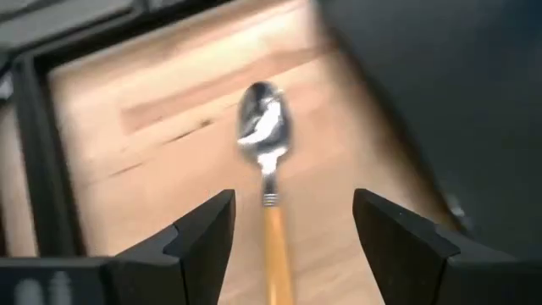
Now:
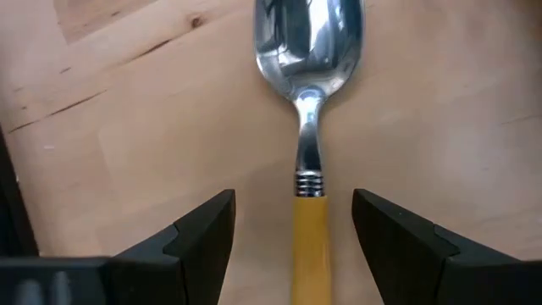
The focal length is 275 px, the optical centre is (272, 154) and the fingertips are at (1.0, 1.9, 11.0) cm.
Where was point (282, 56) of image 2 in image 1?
[253, 138]
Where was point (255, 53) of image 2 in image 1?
[238, 139]
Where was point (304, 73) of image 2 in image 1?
[265, 146]
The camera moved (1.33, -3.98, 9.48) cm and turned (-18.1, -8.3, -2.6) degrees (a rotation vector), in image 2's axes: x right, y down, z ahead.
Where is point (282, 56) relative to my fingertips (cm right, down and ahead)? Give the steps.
In image 1: (253, 138)
Lens distortion: small, but the point shifts too little to triangulate reliably
Estimated depth ≈ 10.5 cm
Right of the camera = (x − centre x) × depth / focal length = (282 − 272) × 10.5 / 275 = 0.4 cm
Down from the camera = (y − centre y) × depth / focal length = (56 − 154) × 10.5 / 275 = -3.7 cm
From the fingertips = (right, down, depth) − fingertips = (0.4, -3.7, 10.5) − (1.0, 1.9, 11.0) = (-0.6, -5.6, -0.5) cm
Between the fingers? no
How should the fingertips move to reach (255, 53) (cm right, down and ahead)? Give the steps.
In image 1: (238, 139)
Lens distortion: small
Corrected for the turn = (238, 139) rotated by (18.1, 8.3, 2.6) degrees = (280, 47)
Shift in x = 280 − 255 = 25 px
Pixels from centre = 280 − 272 = 8 px
Depth = (focal length × move right − pixels from centre × move ahead) / shift = (275 × 1.33 − 8 × 9.48) / 25 = (365.75 − 75.84) / 25 = 289.91 / 25 = 11.6 cm
Right of the camera = (x − centre x) × depth / focal length = (255 − 272) × 11.6 / 275 = -0.7 cm
Down from the camera = (y − centre y) × depth / focal length = (53 − 154) × 11.6 / 275 = -4.3 cm
From the fingertips = (right, down, depth) − fingertips = (-0.7, -4.3, 11.6) − (1.0, 1.9, 11.0) = (-1.7, -6.2, 0.6) cm
Between the fingers? no
